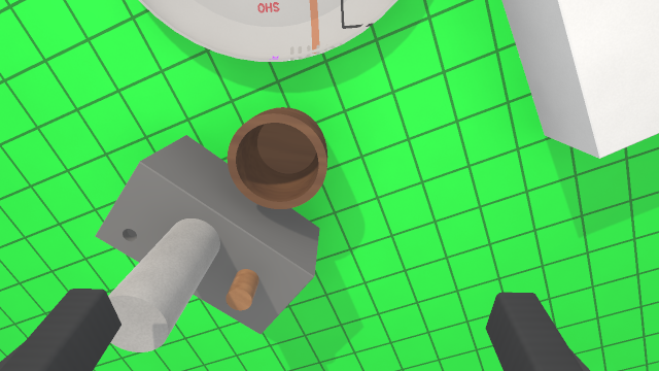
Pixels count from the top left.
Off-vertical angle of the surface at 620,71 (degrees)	90°
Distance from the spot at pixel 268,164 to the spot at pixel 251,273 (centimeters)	6.1 cm
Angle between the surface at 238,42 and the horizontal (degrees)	28°
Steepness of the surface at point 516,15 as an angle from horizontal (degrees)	90°
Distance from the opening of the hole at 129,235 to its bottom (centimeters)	0.4 cm
